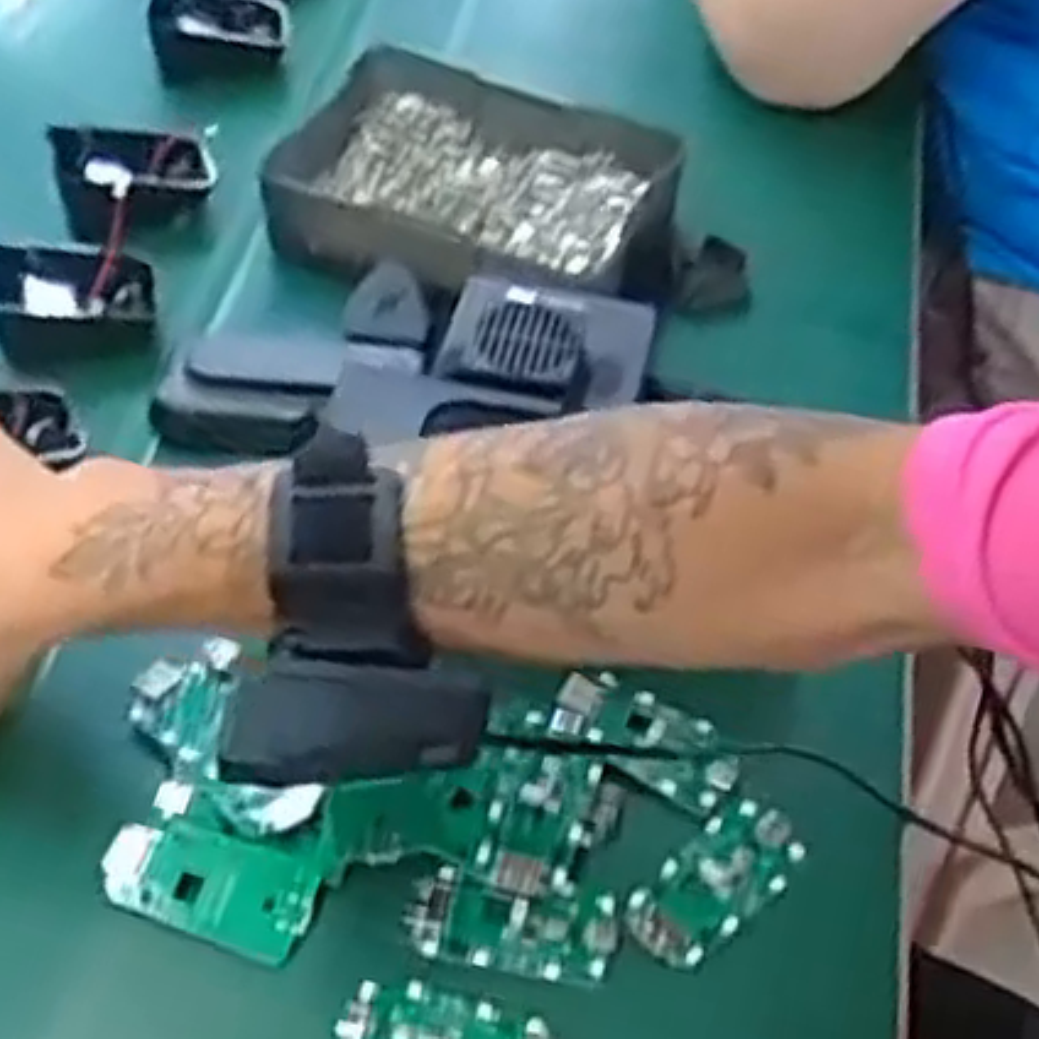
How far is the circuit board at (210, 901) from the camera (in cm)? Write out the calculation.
Opposite edges: (110, 845), (311, 922)
Actual size ≈ 6.6 cm
Size in the image = sqrt((311 - 110)^2 + (922 - 845)^2) = 215 px
Focal length ≈ 1500 px
Distance = focal length * actual size / size in the image = 1500 * 6.6 / 215 = 46.0 cm
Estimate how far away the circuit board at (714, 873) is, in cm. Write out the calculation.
Opposite edges: (643, 951), (787, 818)
Actual size ≈ 6.2 cm
Size in the image = sqrt((787 - 643)^2 + (951 - 818)^2) = 196 px
Distance = focal length * actual size / size in the image = 1500 * 6.2 / 196 = 47.4 cm
